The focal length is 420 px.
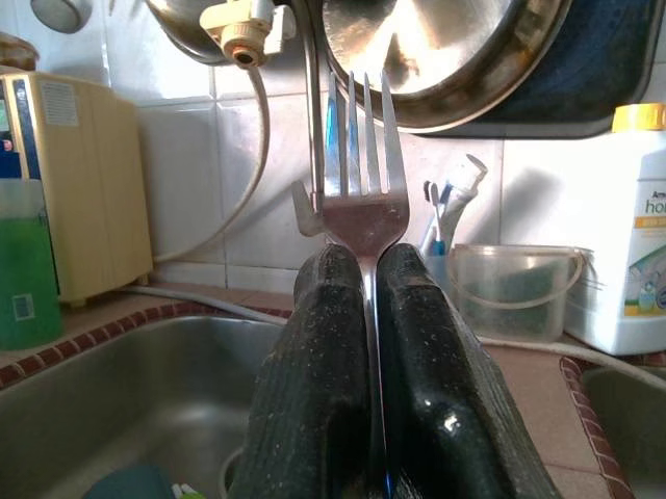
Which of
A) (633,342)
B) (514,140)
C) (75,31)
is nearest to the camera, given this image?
(633,342)

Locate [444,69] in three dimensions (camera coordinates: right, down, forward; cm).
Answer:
(11.0, -16.9, 40.4)

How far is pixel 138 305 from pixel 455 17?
19.86 inches

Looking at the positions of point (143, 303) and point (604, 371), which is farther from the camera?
point (143, 303)

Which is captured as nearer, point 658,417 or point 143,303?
point 658,417

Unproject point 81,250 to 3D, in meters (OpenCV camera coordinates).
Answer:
(-0.306, 0.008, 0.512)

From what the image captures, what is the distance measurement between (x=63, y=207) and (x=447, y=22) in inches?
18.32

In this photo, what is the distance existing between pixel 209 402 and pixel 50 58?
0.597m

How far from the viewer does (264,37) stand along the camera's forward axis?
0.345m

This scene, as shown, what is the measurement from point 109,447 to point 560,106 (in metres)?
0.604

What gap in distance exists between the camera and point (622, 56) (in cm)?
38.8

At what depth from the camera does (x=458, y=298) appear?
0.432 meters

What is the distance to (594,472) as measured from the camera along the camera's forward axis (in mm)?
243

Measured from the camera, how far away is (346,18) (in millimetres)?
449

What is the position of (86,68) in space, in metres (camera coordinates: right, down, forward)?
(-0.384, -0.276, 0.655)

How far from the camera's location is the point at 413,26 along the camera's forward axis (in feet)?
1.361

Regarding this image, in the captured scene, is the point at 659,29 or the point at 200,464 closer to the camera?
the point at 659,29

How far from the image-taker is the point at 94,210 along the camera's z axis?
53.0 cm

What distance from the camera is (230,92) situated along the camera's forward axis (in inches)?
23.00

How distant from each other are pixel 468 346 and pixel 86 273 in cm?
56.1

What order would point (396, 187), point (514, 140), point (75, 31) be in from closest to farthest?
point (396, 187)
point (514, 140)
point (75, 31)

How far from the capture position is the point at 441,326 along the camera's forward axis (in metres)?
0.064

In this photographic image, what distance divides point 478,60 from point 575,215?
18.5 cm
